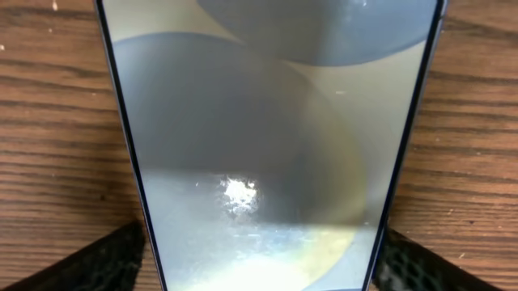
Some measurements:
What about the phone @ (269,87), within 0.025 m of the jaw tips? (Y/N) N
